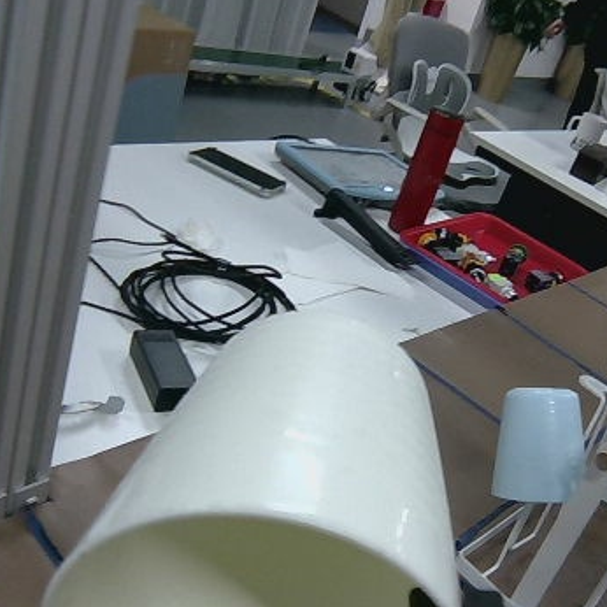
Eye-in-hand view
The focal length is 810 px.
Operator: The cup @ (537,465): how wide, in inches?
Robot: The cup @ (537,465): about 2.3 in.
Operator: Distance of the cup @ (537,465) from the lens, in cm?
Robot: Estimated at 56.5 cm.
